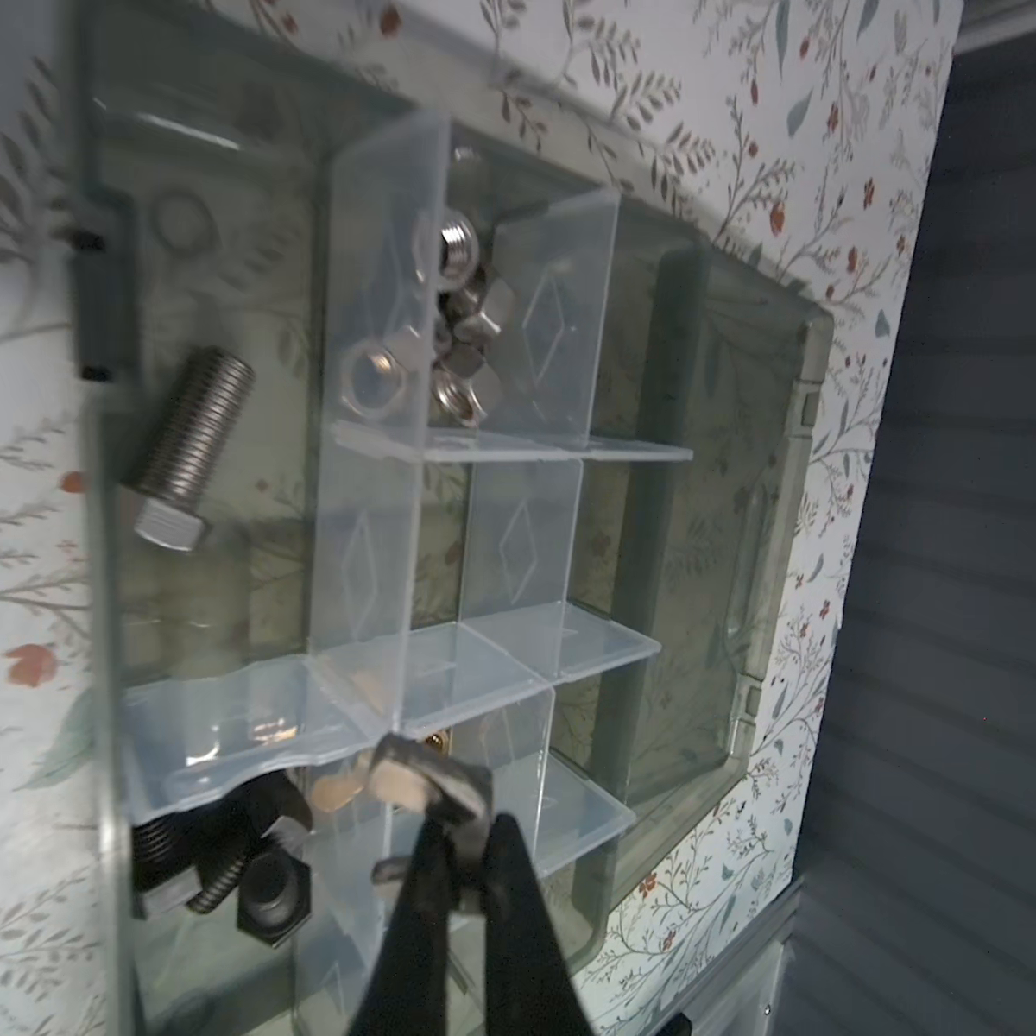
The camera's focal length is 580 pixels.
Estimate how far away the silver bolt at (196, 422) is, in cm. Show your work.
Actual span ≈ 5.0 cm
Opposite edges: (157, 543), (220, 349)
Apparent span = √((220 - 157)² + (543 - 349)²) = 204 px
Depth = focal length · actual span / apparent span = 580 · 5.0 / 204 = 14.2 cm
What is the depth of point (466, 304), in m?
0.19
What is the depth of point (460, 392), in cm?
20.2
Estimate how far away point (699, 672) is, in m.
0.37
